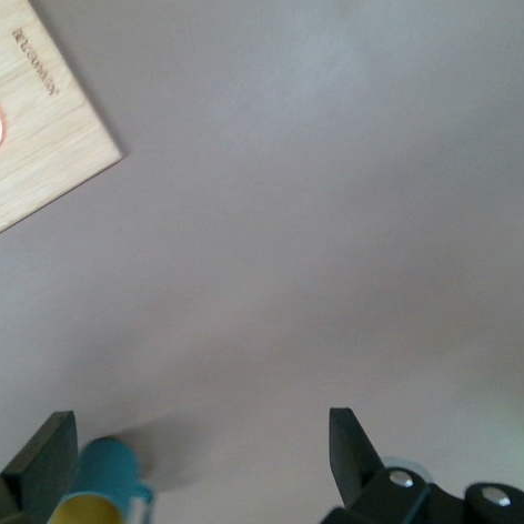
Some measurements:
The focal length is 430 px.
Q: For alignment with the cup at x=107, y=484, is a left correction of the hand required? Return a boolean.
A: true
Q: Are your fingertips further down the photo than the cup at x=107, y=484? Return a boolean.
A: false
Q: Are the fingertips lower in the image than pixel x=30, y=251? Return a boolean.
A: true
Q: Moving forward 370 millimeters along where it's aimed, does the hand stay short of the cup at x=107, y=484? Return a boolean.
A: false
